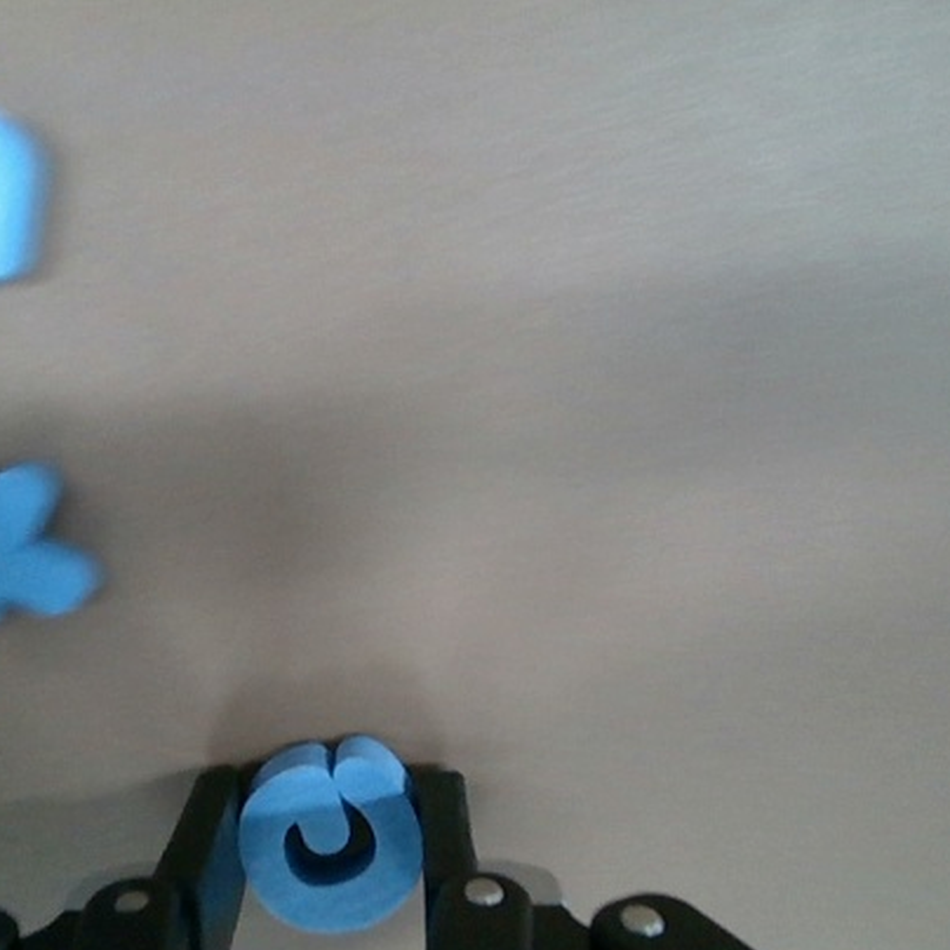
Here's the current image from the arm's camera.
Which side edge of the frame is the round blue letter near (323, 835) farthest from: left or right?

right

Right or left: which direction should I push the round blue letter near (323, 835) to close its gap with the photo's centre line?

right

